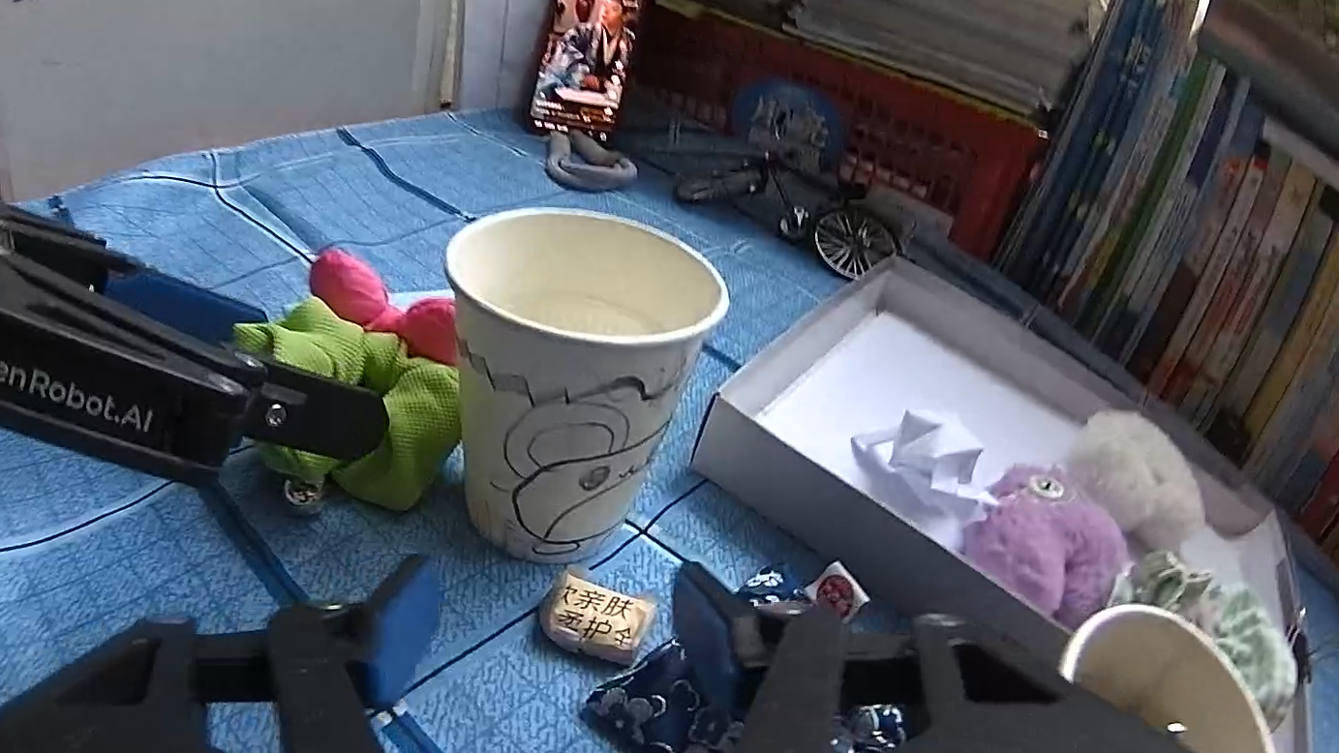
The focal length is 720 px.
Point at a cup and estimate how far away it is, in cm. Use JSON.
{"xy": [580, 401], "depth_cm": 18.0}
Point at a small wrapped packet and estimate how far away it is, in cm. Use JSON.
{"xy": [598, 618], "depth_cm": 19.8}
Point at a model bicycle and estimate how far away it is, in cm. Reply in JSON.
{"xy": [813, 207], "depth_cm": 48.6}
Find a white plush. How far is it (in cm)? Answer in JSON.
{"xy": [1136, 468], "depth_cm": 26.4}
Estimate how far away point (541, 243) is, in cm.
21.9
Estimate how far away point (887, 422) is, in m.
0.316
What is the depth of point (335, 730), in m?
0.065
